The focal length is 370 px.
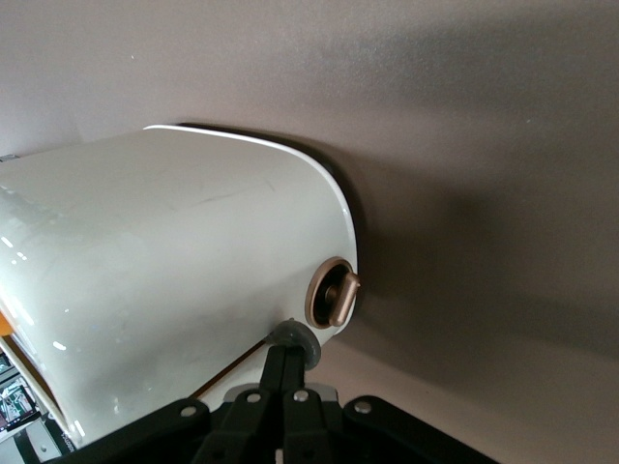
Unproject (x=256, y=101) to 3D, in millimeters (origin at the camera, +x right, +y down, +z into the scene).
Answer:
(-37, -86, 243)

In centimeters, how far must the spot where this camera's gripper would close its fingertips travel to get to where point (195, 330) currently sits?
4.1

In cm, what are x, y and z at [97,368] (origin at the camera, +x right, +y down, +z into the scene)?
(-7.0, 4.4, 12.0)

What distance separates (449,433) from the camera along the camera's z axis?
0.246 metres

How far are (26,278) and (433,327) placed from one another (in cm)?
19.8

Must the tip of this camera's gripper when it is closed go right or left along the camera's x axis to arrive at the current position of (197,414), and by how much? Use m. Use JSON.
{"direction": "left", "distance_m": 0.023}

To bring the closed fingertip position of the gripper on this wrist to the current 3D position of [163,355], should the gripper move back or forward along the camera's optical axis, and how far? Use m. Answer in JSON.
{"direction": "back", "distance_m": 0.024}

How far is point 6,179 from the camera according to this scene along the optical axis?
6.89 inches

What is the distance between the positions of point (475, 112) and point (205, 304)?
0.459 ft

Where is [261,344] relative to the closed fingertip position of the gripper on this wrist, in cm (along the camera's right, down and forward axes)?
(-1.4, -0.3, 1.2)

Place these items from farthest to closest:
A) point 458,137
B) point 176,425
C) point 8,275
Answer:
point 458,137 > point 8,275 > point 176,425

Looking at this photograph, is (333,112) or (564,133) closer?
(564,133)

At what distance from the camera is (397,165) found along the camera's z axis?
0.197 meters

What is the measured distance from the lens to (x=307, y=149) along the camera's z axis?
232 mm

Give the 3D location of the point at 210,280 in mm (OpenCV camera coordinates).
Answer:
(-40, 19, 146)

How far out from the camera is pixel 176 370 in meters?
0.135

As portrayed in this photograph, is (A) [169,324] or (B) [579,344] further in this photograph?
(B) [579,344]

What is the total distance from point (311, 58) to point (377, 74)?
4.2cm

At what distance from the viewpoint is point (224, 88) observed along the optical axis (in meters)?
0.258

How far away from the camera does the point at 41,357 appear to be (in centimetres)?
12.0

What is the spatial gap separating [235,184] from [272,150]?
44mm

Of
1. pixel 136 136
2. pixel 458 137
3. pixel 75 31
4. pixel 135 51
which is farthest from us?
pixel 75 31

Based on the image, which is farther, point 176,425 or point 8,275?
point 8,275

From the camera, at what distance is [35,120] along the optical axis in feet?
1.754

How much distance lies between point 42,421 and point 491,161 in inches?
40.56

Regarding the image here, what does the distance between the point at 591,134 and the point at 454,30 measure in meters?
0.069

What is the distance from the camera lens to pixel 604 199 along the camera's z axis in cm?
14.5
